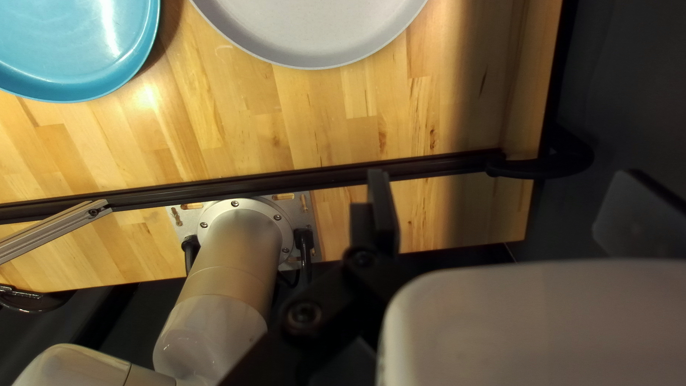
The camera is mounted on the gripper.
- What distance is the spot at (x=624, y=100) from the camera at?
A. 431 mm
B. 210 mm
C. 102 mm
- A.
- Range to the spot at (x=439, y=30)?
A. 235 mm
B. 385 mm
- B.
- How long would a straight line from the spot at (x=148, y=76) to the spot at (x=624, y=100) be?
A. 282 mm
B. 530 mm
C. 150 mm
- B.
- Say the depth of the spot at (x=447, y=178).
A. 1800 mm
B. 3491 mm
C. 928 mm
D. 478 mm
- D.
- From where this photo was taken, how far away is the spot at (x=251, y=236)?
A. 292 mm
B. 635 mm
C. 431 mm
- C.
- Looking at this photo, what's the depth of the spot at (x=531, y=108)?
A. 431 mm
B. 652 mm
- A.
